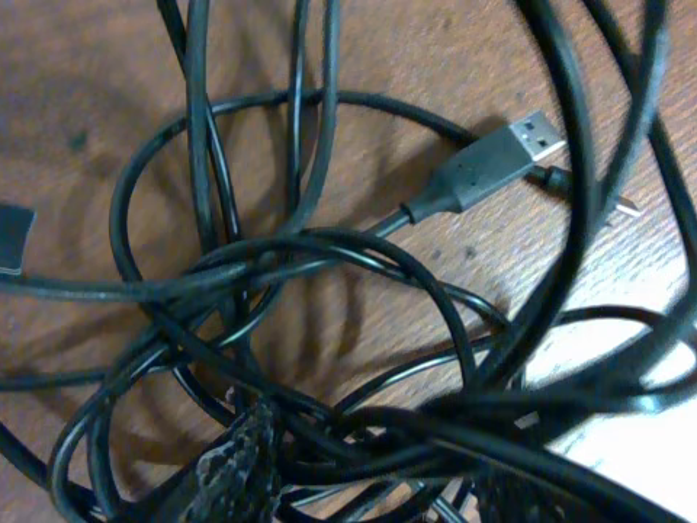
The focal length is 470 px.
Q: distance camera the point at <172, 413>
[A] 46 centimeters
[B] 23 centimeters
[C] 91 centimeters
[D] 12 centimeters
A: D
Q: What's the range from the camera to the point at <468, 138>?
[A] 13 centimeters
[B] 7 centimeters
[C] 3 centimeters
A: A
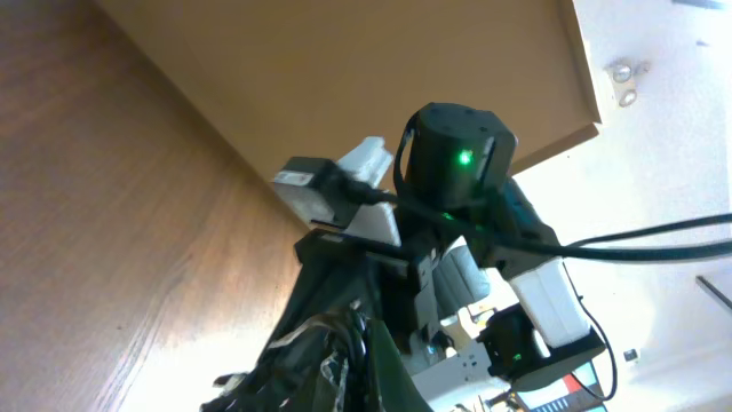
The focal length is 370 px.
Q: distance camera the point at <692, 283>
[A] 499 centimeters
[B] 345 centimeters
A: B
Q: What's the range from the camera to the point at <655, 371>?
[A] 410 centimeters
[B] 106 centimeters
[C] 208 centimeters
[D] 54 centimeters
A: A
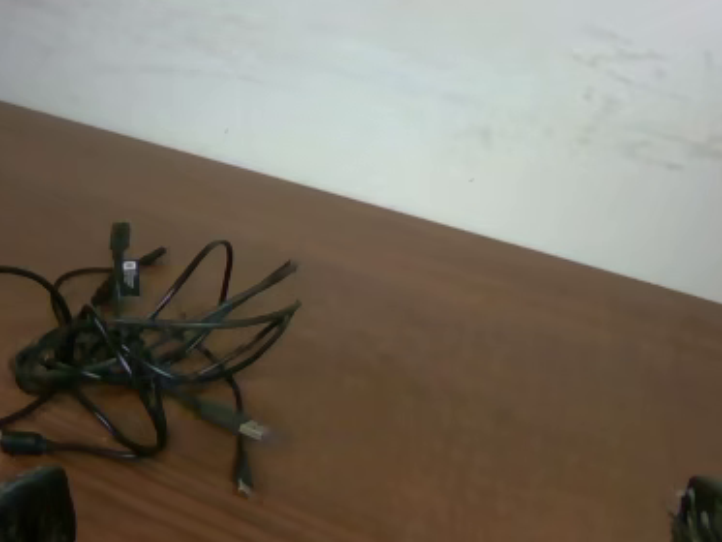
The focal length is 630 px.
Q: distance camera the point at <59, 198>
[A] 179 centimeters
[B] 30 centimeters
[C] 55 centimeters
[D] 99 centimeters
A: C
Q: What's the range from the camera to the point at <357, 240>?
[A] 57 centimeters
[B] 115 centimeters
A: A
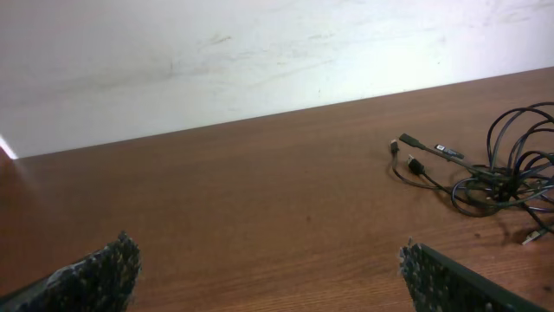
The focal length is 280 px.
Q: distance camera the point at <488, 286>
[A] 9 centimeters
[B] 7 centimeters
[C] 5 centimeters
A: B
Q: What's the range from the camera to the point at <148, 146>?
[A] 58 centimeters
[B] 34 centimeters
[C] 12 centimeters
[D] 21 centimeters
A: A
